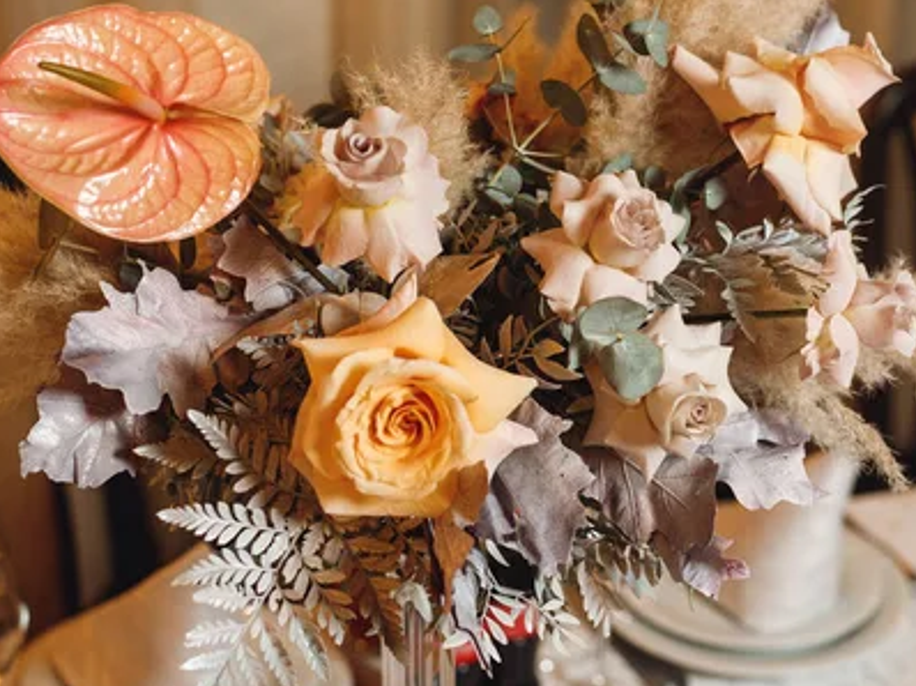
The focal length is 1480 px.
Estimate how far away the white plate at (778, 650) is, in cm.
107.5
